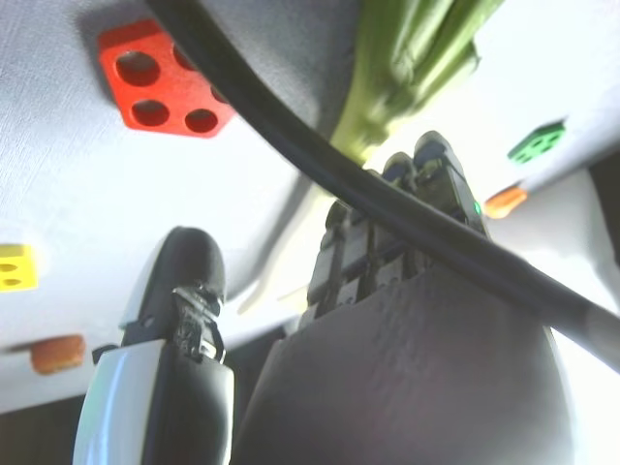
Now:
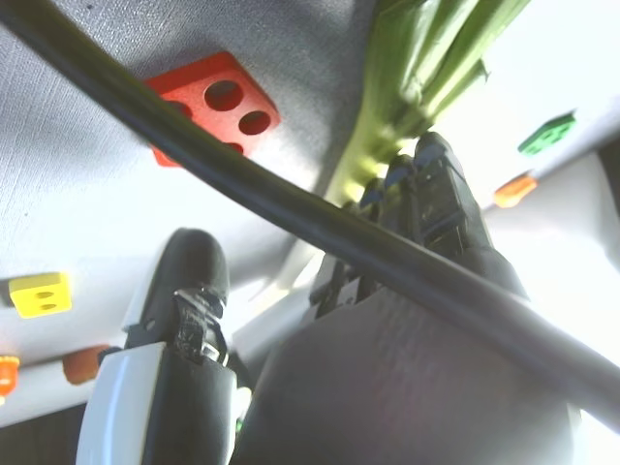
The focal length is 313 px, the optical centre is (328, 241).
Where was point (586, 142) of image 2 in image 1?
[577, 157]
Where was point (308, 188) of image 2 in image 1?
[290, 175]
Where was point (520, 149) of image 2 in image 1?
[510, 156]
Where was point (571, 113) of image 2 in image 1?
[561, 121]
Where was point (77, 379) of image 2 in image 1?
[45, 369]
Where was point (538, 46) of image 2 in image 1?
[525, 41]
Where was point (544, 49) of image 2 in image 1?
[532, 46]
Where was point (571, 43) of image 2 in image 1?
[559, 42]
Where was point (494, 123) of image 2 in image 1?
[483, 123]
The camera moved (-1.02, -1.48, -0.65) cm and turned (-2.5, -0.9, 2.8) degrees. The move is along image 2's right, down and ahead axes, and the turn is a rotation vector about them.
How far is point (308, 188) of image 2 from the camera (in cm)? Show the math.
In image 1: (290, 175)
Lens distortion: small
Without the rotation = (290, 175) rotated by (2.5, 0.9, -2.8) degrees = (291, 163)
Shift in y = 163 - 188 = -25 px
Pixels from centre = 163 - 241 = -78 px
Depth = (focal length * move down - pixels from centre * move ahead) / shift = (313 * (-1.48) - (-78) * (-0.65)) / (-25) = (-463.24 - 50.7) / (-25) = -513.94 / (-25) = 20.6 cm
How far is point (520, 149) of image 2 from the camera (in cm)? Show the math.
In image 1: (510, 156)
Lens distortion: small
Without the rotation = (510, 156) rotated by (2.5, 0.9, -2.8) degrees = (514, 131)
Shift in y = 131 - 149 = -18 px
Pixels from centre = 131 - 241 = -110 px
Depth = (focal length * move down - pixels from centre * move ahead) / shift = (313 * (-1.48) - (-110) * (-0.65)) / (-18) = (-463.24 - 71.5) / (-18) = -534.74 / (-18) = 29.7 cm
